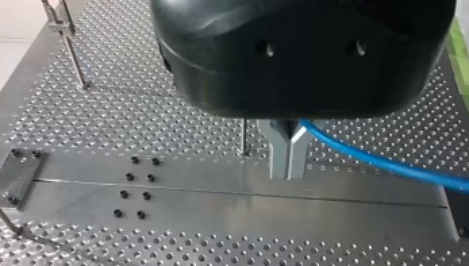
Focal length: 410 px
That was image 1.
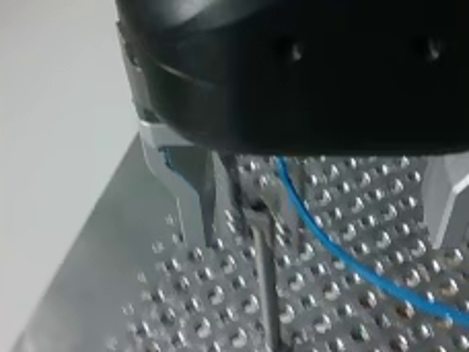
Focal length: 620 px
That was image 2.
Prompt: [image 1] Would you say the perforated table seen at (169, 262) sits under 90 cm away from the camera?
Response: Yes.

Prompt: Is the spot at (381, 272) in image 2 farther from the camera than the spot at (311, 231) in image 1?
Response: No.

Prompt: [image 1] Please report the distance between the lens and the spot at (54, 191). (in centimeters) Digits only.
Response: 57.7

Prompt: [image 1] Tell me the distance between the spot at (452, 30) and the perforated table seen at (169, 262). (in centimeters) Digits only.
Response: 73.8

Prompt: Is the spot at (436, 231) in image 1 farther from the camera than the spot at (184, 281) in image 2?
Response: Yes.

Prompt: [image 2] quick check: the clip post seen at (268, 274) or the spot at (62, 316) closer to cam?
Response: clip post seen at (268, 274)

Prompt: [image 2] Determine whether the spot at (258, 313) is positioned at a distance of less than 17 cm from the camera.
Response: No.

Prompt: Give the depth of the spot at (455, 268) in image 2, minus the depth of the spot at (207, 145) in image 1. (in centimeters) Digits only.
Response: -29.7

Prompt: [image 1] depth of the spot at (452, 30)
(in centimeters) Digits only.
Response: 84.9

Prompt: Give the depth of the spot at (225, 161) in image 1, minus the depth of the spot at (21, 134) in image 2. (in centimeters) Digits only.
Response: 17.0

